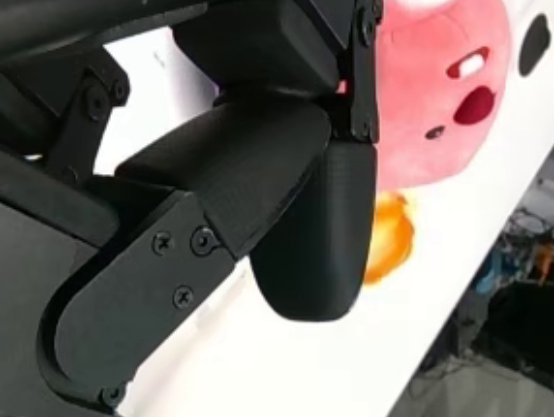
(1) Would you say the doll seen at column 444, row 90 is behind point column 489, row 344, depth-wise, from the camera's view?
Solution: no
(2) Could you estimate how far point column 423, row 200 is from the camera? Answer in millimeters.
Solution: 639 mm
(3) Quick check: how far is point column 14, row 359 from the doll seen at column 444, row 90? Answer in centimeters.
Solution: 28.8 cm
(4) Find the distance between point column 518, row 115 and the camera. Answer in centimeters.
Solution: 75.7 cm
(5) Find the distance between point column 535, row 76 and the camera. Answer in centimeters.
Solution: 75.4 cm
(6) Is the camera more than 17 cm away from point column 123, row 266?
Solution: no
